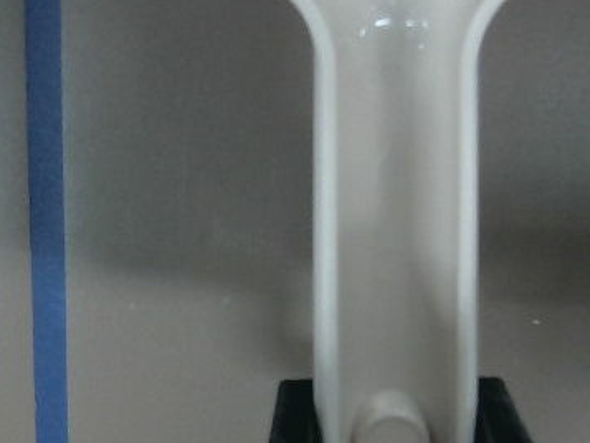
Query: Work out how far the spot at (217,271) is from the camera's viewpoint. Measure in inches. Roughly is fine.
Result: Its depth is about 9 in.
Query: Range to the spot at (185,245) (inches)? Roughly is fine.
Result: Somewhere near 9 in.
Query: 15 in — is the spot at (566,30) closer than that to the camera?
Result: Yes.
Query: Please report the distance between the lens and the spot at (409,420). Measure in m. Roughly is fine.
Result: Roughly 0.15 m.
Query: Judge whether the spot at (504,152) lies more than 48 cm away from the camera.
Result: No.
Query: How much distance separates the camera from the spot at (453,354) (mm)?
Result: 149 mm or so.
